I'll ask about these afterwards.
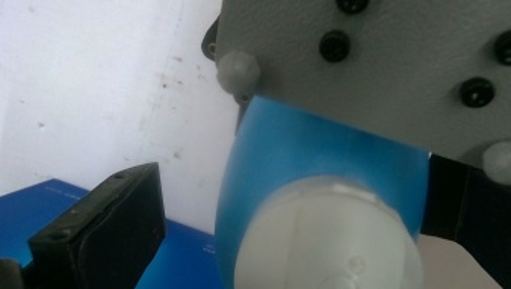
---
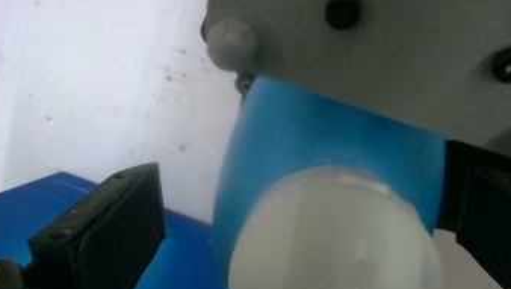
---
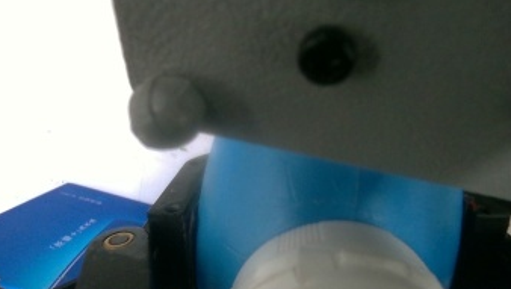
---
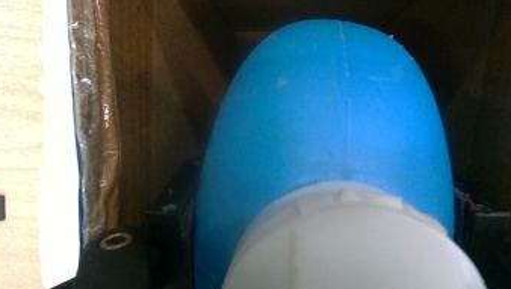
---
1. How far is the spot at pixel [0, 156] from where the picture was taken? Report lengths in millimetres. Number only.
270
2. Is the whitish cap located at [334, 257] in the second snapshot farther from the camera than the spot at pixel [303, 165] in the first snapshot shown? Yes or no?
no
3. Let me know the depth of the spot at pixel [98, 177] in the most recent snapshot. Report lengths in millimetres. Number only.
72
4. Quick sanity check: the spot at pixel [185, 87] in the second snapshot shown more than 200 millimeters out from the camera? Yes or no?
yes
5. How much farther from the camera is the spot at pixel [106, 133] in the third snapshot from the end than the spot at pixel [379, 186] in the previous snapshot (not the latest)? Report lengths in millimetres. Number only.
317
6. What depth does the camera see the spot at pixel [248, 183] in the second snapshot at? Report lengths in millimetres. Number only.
76
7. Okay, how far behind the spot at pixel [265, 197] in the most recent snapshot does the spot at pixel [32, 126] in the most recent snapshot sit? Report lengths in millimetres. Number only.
200
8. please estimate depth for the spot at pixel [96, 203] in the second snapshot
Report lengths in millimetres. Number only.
78
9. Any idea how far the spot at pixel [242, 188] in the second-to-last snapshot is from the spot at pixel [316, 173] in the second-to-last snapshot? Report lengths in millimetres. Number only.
17
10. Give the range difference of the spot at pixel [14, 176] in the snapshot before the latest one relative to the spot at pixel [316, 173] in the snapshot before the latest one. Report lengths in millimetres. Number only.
340
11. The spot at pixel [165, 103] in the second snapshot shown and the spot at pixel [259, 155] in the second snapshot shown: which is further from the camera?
spot at pixel [165, 103] in the second snapshot shown
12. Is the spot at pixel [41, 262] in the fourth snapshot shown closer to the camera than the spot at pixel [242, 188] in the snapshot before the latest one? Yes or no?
no
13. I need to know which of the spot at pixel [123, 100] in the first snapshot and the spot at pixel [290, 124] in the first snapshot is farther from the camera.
spot at pixel [123, 100] in the first snapshot
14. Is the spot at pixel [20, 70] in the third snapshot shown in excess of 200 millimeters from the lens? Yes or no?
yes
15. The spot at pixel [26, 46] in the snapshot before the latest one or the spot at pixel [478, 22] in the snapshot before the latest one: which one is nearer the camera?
spot at pixel [478, 22] in the snapshot before the latest one
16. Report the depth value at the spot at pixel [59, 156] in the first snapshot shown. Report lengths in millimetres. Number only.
388
